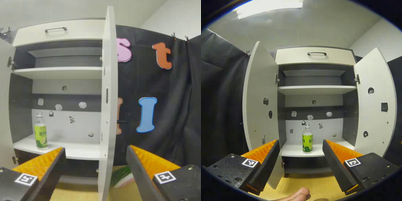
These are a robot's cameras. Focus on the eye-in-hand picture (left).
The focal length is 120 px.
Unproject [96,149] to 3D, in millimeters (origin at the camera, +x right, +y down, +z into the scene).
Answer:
(-18, 314, 627)

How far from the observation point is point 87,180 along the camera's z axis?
0.591 m

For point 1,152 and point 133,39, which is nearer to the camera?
point 1,152

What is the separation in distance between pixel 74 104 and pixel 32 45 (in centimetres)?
49.6

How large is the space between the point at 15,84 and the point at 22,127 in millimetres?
310

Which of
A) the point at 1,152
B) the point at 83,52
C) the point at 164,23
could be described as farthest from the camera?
the point at 164,23

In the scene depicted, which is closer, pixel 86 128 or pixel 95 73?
pixel 95 73

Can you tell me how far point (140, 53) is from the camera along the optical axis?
2.806 ft

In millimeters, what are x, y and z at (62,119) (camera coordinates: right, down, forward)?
(-257, 148, 782)

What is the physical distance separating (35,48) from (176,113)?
1176mm

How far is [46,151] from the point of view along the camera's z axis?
531mm

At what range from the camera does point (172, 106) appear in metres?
0.896

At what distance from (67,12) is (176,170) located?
237.6cm

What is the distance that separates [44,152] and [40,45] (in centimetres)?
63.2

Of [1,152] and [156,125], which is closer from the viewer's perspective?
[1,152]

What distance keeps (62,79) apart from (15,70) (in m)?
0.332

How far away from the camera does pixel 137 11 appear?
1604mm

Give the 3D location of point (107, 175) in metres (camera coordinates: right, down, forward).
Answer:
(0.020, 0.212, 0.246)

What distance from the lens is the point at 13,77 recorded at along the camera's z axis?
0.505 metres

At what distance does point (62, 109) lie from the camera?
780 mm

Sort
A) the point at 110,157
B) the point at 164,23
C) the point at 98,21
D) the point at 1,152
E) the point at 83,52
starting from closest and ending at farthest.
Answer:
1. the point at 110,157
2. the point at 1,152
3. the point at 98,21
4. the point at 83,52
5. the point at 164,23

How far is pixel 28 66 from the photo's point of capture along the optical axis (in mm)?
656

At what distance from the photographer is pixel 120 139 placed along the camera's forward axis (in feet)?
2.940
